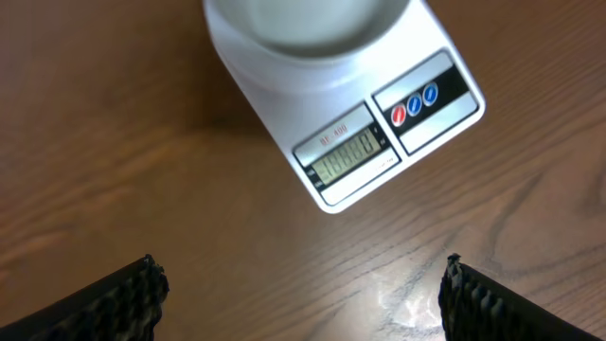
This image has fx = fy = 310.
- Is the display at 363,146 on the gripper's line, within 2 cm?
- no
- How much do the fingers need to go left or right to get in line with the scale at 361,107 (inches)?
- right by 1.7 in
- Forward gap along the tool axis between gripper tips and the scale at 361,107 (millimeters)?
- 160 mm
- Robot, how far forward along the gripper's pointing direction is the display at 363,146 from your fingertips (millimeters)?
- 151 mm
